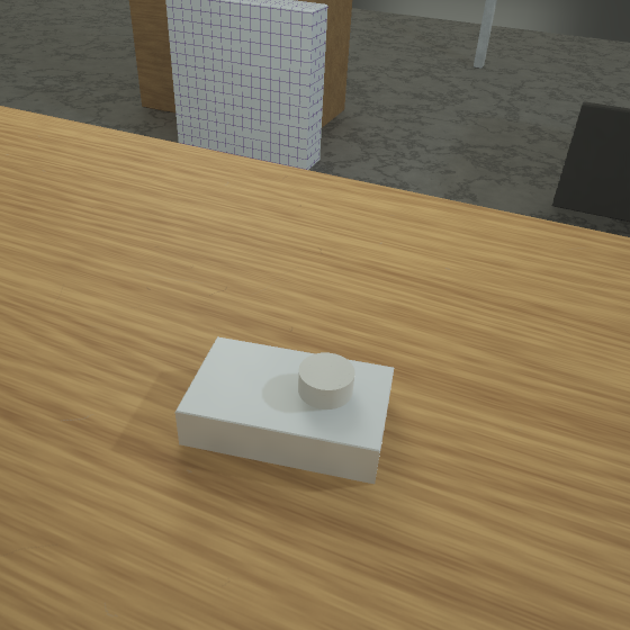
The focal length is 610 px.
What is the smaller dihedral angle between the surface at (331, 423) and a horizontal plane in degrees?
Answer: 0°
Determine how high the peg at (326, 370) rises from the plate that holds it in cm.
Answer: 1.1 cm
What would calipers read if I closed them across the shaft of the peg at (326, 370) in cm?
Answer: 2.3 cm
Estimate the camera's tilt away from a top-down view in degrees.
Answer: 54°
